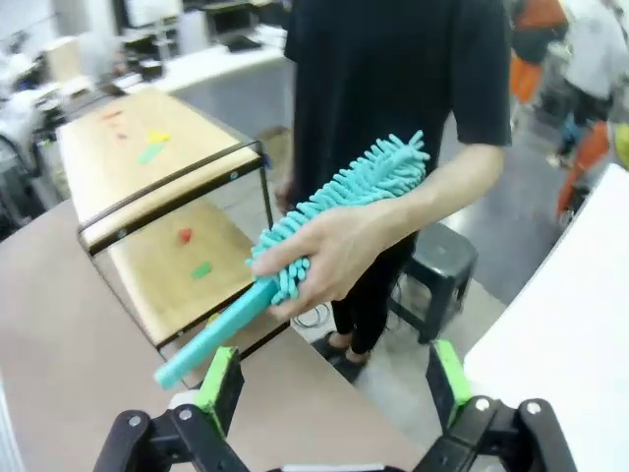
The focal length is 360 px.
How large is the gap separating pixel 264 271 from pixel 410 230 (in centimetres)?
15.8

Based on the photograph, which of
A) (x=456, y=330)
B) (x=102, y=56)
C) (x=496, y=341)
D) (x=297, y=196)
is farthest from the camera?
(x=102, y=56)

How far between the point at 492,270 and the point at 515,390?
1.344m

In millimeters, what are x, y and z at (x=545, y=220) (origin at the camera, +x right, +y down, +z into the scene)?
(1453, -151, 1811)

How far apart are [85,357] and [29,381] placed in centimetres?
17.4

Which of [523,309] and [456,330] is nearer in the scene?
[523,309]

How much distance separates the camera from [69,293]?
74.5 centimetres

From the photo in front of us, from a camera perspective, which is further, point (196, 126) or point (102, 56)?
point (102, 56)

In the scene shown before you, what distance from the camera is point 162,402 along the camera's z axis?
0.539 m

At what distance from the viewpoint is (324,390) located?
525 millimetres

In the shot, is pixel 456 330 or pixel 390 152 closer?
pixel 390 152

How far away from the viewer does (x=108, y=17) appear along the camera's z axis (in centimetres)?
291.2

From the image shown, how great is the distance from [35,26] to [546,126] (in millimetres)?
5347

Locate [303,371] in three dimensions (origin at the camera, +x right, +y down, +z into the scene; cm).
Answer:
(-0.1, 20.1, 55.4)

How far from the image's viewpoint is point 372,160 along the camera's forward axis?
40.8 centimetres

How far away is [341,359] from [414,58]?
119.4 cm

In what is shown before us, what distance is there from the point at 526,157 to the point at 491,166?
2.374 metres

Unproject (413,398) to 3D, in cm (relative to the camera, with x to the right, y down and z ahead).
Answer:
(42.1, 58.7, 125.3)

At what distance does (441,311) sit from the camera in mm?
1314

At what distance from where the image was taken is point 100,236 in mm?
325

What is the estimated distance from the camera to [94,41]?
305.8 cm

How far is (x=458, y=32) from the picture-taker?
401 millimetres

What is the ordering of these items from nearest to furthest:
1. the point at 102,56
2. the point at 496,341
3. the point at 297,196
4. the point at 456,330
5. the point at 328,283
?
the point at 328,283, the point at 496,341, the point at 297,196, the point at 456,330, the point at 102,56
